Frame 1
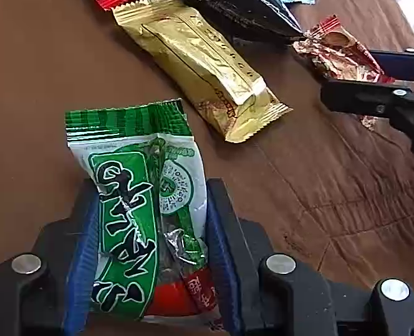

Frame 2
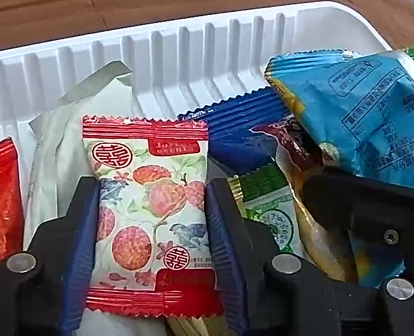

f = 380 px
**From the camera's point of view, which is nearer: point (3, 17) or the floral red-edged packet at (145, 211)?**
the floral red-edged packet at (145, 211)

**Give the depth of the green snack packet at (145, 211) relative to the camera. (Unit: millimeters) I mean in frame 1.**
103mm

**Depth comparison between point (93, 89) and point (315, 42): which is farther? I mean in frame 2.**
point (315, 42)

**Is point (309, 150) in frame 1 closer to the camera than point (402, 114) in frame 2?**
no

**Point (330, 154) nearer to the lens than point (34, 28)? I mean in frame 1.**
no

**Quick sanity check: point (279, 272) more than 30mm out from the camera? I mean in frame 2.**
yes

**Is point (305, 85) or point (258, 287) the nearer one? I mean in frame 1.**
point (258, 287)

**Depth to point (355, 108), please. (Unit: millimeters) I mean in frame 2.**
144mm

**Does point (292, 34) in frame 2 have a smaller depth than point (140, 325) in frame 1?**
no

